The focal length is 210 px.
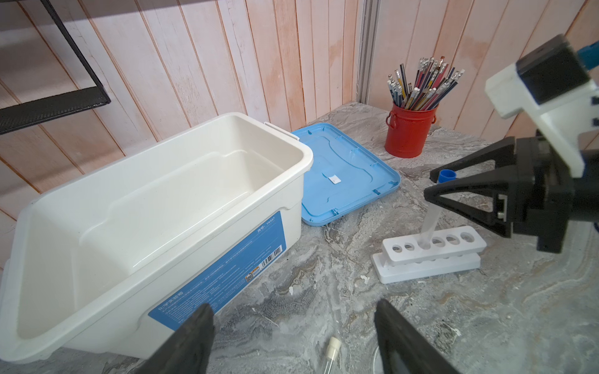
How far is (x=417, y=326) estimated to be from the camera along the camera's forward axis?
0.28 meters

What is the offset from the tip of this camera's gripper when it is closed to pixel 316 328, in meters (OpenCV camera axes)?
(0.033, 0.126, 0.198)

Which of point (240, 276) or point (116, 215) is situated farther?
point (116, 215)

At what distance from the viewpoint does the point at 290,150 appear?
1.013ft

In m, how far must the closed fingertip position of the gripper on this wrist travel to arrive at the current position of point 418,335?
0.05

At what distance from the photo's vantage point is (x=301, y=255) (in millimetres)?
372

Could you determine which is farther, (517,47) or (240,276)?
(517,47)

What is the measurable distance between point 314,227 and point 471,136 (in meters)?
0.51

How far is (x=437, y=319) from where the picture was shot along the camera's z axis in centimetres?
28.5

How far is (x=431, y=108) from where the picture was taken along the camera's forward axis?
1.486 feet

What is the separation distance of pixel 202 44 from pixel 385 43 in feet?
1.89

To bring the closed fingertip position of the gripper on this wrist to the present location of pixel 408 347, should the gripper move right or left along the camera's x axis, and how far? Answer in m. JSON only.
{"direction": "right", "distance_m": 0.038}

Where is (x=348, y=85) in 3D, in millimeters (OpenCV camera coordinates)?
(204, -370, 774)

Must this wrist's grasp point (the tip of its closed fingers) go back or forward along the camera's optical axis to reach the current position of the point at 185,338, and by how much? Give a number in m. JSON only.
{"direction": "back", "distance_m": 0.022}

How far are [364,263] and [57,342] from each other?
354mm

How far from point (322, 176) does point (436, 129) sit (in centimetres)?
38.6

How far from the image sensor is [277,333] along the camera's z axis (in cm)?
29.4

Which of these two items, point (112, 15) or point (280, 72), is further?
point (280, 72)

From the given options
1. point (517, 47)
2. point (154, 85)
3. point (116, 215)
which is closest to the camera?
point (116, 215)

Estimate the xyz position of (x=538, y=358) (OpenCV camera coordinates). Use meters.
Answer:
(0.292, 0.183, 0.248)

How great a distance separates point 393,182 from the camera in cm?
46.5

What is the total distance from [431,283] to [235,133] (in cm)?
41.5

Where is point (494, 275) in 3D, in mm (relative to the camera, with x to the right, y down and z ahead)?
(303, 117, 315)

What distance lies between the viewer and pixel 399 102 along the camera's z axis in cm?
46.4

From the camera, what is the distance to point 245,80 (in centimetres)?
52.6

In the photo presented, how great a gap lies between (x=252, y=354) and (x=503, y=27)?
810mm

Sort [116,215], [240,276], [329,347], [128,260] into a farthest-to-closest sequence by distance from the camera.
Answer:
[128,260] > [116,215] > [240,276] > [329,347]
